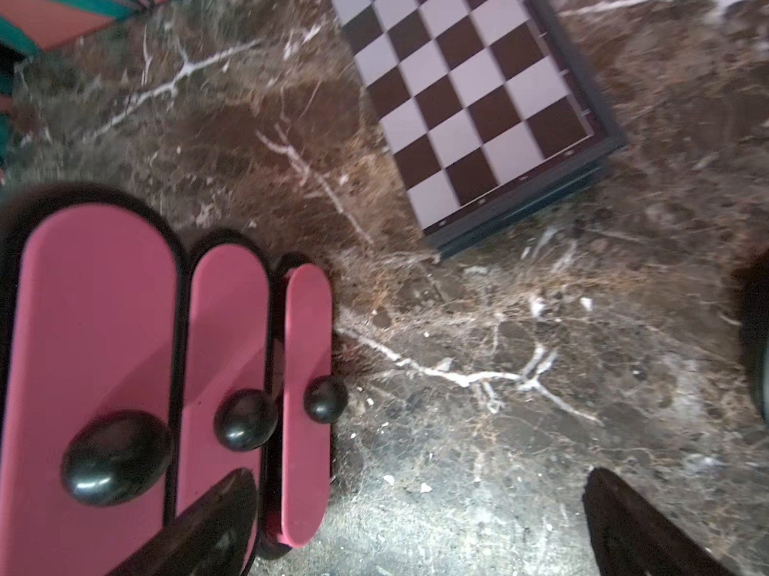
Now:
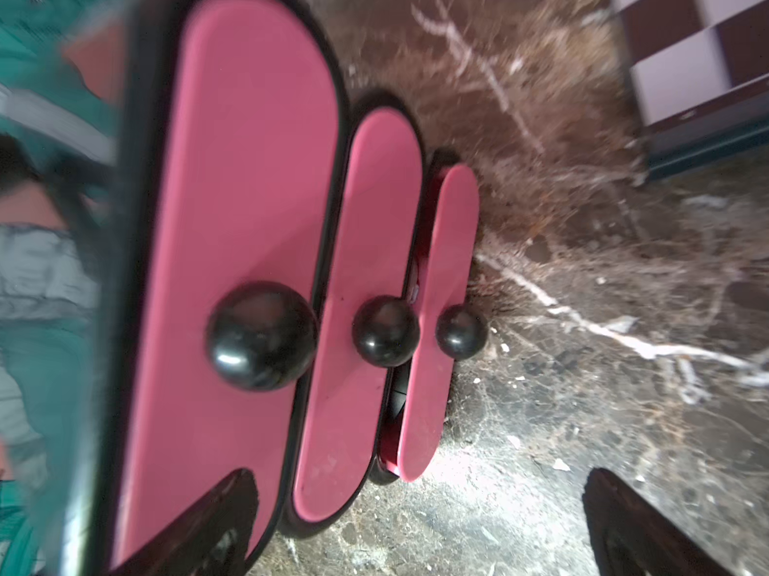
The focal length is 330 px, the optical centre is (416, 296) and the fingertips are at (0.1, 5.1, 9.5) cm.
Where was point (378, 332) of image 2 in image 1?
[237, 423]
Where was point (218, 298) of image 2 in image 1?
[72, 436]
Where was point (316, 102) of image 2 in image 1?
[153, 262]
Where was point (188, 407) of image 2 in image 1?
[51, 534]
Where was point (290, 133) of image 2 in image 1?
[131, 290]
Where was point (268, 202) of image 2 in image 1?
[115, 347]
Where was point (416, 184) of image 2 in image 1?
[263, 291]
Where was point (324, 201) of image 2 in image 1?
[171, 329]
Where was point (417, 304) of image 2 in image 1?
[280, 386]
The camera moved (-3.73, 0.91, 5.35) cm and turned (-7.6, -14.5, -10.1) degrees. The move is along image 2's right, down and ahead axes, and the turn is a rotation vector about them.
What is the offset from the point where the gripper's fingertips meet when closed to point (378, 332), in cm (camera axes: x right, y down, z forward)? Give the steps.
In image 1: (237, 423)
Lens distortion: small
Corrected for the turn = (237, 423) rotated by (7.6, 14.5, 10.1) degrees = (325, 343)
Parallax in x = 325 − 378 = -53 px
Pixels from centre = 325 − 416 = -91 px
Depth = (focal length × move right − pixels from centre × move ahead) ÷ parallax = (330 × (-3.73) − (-91) × 5.35) ÷ (-53) = (-1230.9 − (-486.85)) ÷ (-53) = -744.05 ÷ (-53) = 14.0 cm
Right of the camera = (x − centre x) × depth ÷ focal length = (378 − 416) × 14.0 ÷ 330 = -1.6 cm
Down from the camera = (y − centre y) × depth ÷ focal length = (332 − 296) × 14.0 ÷ 330 = 1.5 cm
From the fingertips = (right, down, depth) − fingertips = (-1.6, 1.5, 14.0) − (0.1, 5.1, 9.5) = (-1.7, -3.6, 4.5) cm
Would the fingertips close on that exact spot? no
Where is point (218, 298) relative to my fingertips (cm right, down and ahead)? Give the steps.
In image 1: (72, 436)
Lens distortion: small, but non-square pixels can throw off triangulation
Depth ≈ 9.4 cm
Right of the camera = (x − centre x) × depth ÷ focal length = (218 − 416) × 9.4 ÷ 330 = -5.6 cm
Down from the camera = (y − centre y) × depth ÷ focal length = (298 − 296) × 9.4 ÷ 330 = 0.1 cm
From the fingertips = (right, down, depth) − fingertips = (-5.6, 0.1, 9.4) − (0.1, 5.1, 9.5) = (-5.7, -5.0, -0.1) cm
Would the fingertips close on that exact spot? no
